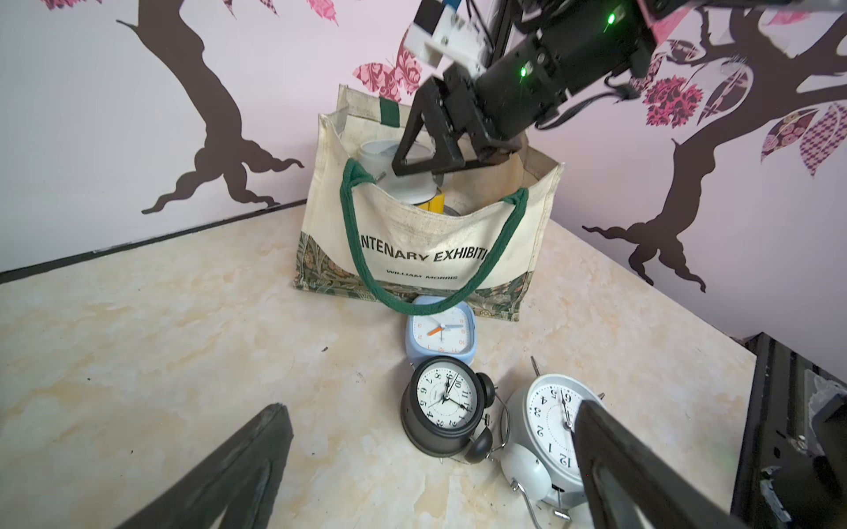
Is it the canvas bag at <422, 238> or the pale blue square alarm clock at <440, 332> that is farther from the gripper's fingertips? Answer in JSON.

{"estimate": "pale blue square alarm clock"}

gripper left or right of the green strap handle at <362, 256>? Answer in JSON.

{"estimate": "right"}

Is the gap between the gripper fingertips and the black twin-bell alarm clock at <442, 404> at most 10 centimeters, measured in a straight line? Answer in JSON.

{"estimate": false}

